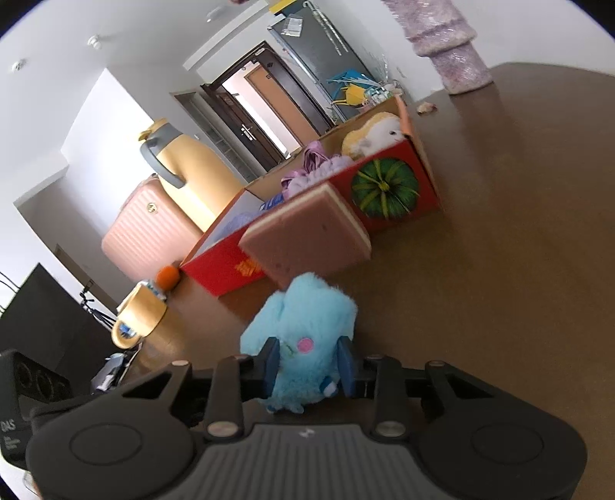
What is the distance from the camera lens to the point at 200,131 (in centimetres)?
304.6

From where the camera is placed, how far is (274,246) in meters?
0.25

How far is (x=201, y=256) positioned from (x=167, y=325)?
213 mm

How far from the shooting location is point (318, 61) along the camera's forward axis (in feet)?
7.56

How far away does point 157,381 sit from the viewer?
7.5 centimetres

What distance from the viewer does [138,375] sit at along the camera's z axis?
40.7 centimetres

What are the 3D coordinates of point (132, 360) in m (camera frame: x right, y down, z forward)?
(-0.361, 0.168, 0.488)

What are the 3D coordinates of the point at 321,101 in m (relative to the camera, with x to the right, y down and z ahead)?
(0.194, -2.750, 3.867)

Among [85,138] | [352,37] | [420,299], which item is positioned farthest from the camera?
[85,138]

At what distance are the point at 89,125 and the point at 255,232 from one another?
358.7 cm

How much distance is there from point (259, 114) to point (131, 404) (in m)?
5.24

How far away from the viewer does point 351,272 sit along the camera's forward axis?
0.799 feet

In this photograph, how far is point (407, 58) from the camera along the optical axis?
1.15 meters

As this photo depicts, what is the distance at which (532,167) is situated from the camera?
17.5 centimetres

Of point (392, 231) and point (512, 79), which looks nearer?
point (392, 231)

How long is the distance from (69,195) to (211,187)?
3885 mm

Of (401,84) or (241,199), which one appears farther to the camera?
(401,84)

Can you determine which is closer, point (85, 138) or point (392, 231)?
point (392, 231)

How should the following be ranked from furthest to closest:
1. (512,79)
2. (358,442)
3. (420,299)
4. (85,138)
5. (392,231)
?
(85,138) > (512,79) > (392,231) > (420,299) > (358,442)

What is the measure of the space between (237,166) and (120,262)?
3.25 metres

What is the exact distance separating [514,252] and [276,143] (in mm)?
5020

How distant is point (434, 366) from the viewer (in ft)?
0.28

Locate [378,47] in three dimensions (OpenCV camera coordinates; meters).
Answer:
(0.476, -1.577, 1.449)
